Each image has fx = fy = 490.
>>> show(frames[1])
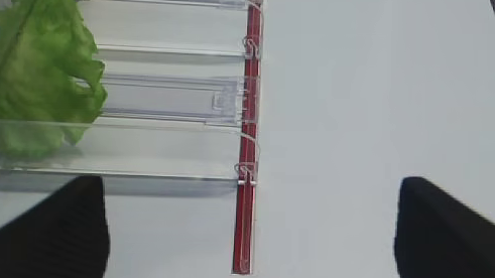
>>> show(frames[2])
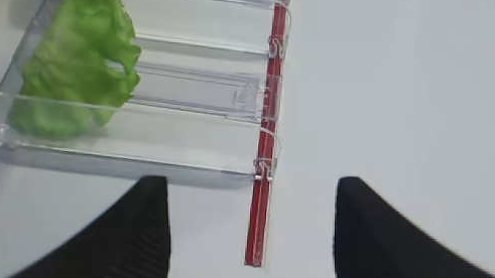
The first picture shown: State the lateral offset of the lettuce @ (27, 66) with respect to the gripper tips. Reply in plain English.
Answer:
The arm's lateral step to align the jaws with the lettuce @ (27, 66) is 5.1 inches left.
